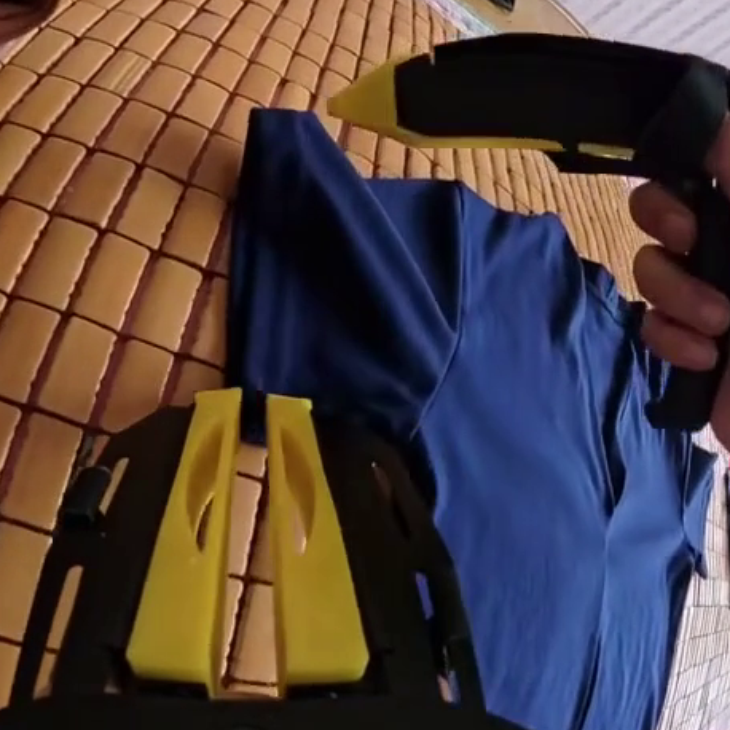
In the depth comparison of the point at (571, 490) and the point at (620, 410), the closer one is the point at (571, 490).
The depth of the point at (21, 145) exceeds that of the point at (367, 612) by 4.4 inches.
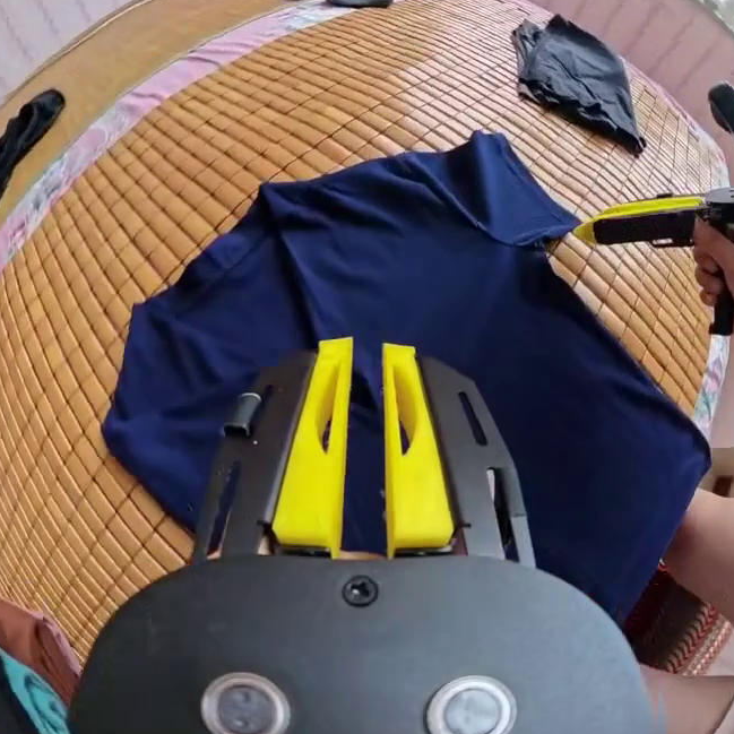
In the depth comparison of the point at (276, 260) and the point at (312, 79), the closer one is the point at (276, 260).
